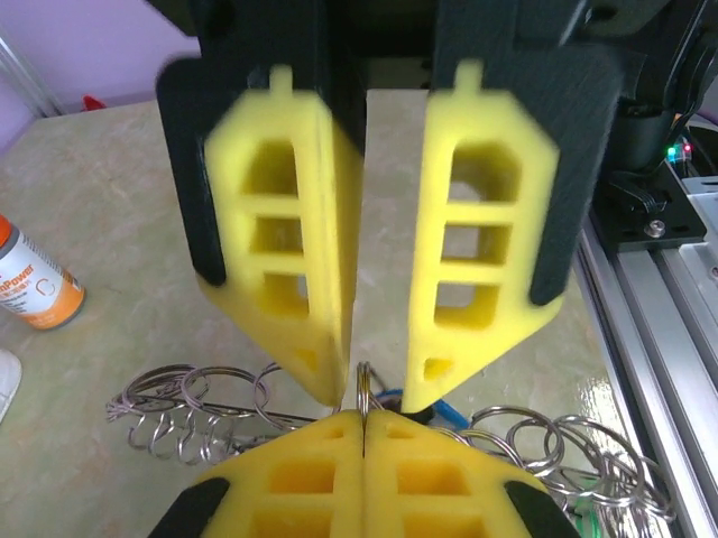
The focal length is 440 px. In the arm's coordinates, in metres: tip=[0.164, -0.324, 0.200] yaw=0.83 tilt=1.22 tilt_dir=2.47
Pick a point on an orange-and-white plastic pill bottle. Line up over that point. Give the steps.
Orange-and-white plastic pill bottle: pixel (38, 290)
Spot straight below the gripper: (364, 406)
Gap right in the image ≈ -0.304 m
Gap up in the image ≈ 0.177 m
Image right, in the arm's axes = (cos(yaw), sin(yaw)) = (cos(0.83), sin(0.83)) = (0.675, 0.738)
Image up, in the arm's axes = (-sin(yaw), cos(yaw)) = (-0.738, 0.675)
Move = gap right × image right + gap up × image up = -0.304 × (0.675, 0.738) + 0.177 × (-0.738, 0.675) = (-0.336, -0.105) m
Target = tip + move = (0.164, -0.324) + (-0.336, -0.105) = (-0.172, -0.429) m
Length of the move = √((-0.336)² + (-0.105)²) = 0.352 m
Lined up before moving (within 0.02 m)? 0.352 ≥ 0.02, so no
